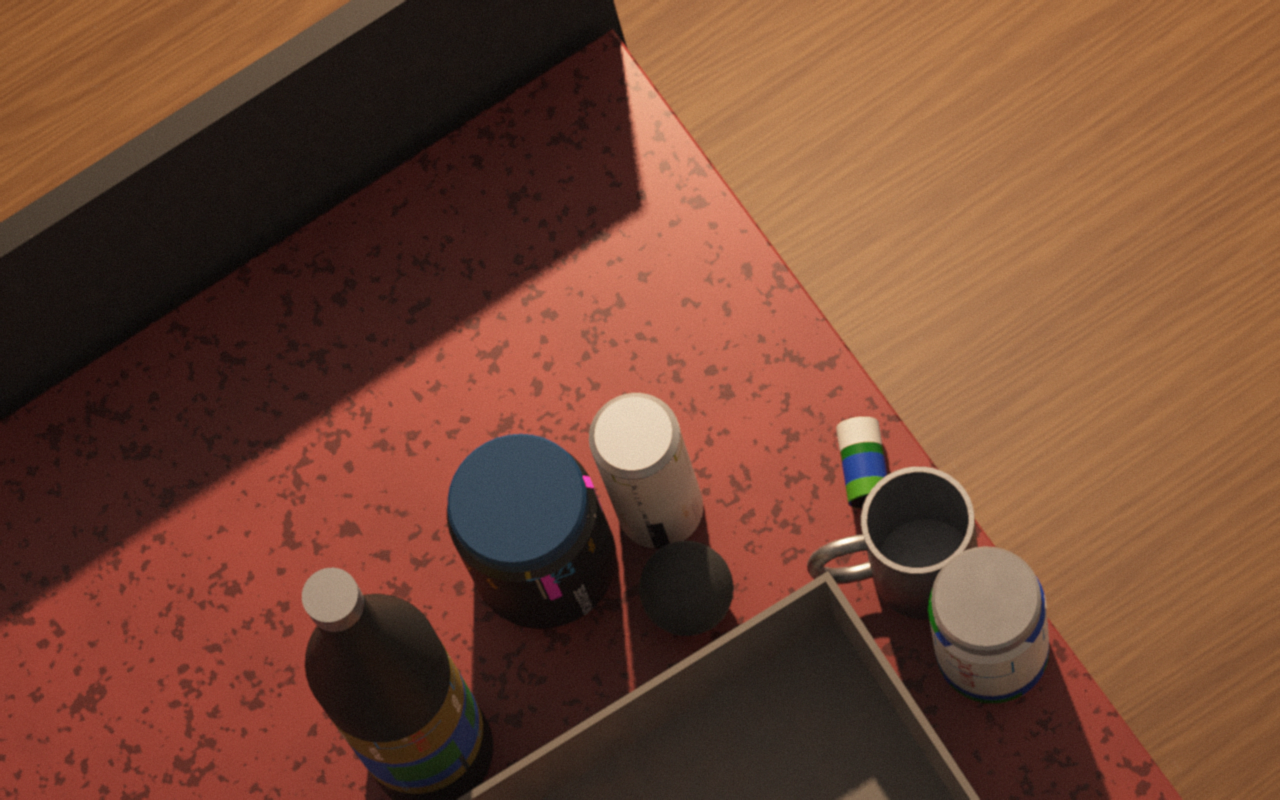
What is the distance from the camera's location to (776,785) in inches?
85.91

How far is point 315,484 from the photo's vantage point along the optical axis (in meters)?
2.291

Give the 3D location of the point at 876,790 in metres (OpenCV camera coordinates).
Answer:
(0.139, 0.230, 2.174)

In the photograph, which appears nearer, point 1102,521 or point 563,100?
point 563,100

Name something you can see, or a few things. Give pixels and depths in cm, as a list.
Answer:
- battery (861, 457): 222.5 cm
- mug (905, 538): 222.6 cm

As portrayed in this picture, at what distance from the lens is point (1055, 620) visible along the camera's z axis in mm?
2941

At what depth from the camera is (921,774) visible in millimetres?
2174

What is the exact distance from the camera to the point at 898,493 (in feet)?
7.143

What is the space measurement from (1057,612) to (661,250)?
0.750 meters

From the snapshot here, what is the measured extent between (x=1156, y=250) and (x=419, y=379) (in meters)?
0.934

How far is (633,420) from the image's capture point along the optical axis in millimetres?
2135

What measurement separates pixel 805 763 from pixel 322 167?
0.492 meters

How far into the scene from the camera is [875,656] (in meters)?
2.129

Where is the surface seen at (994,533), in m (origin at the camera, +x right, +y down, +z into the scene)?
(0.285, 0.107, 2.974)

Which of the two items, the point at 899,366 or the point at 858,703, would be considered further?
the point at 899,366

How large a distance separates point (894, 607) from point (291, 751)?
0.374m

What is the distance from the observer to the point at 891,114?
3118 millimetres

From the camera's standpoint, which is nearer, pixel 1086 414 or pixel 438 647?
pixel 438 647
